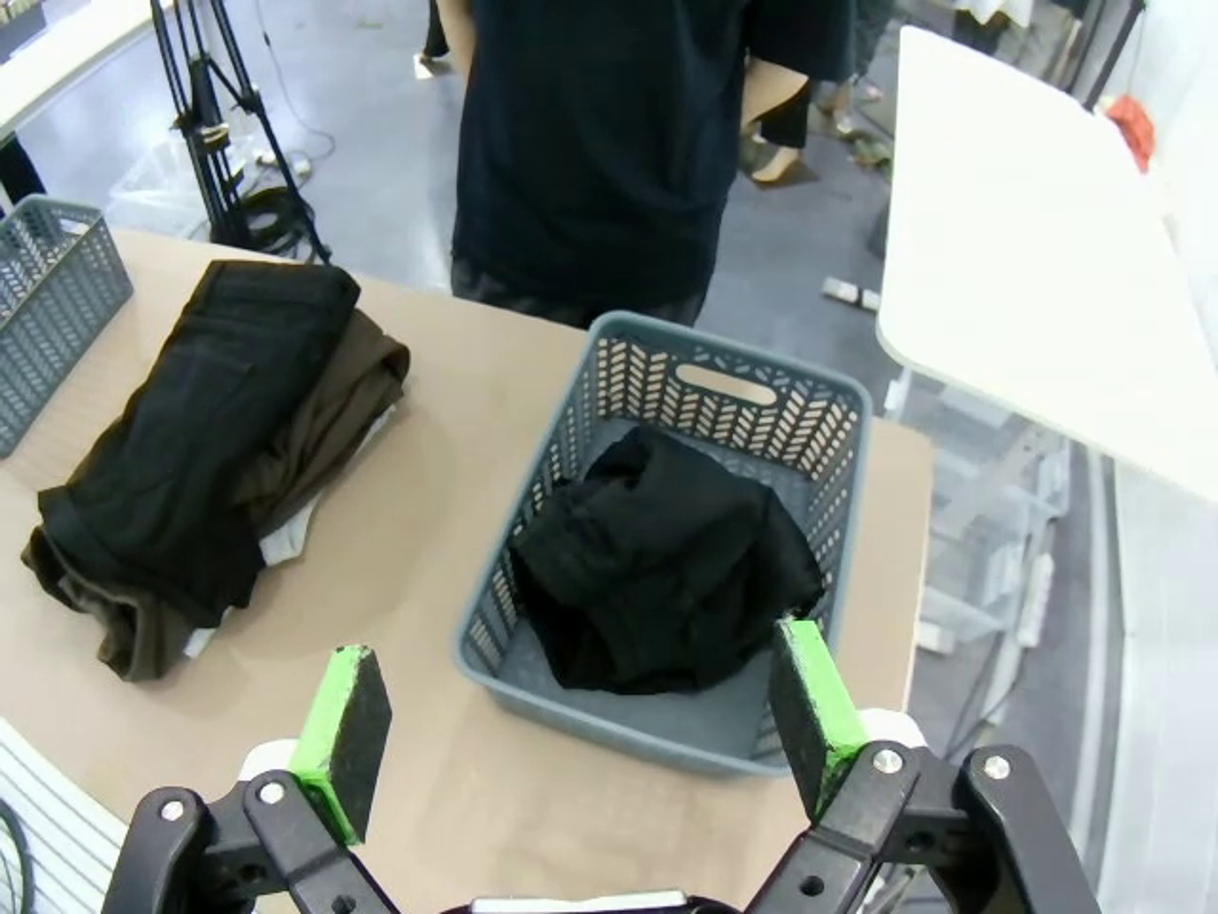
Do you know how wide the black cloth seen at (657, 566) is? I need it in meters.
0.196 m
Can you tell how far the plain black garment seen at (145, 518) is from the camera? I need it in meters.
0.446 m
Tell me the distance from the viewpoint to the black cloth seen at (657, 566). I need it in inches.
16.8 in
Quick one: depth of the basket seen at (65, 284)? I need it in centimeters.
58.4 cm
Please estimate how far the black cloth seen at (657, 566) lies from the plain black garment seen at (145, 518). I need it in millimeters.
384 mm
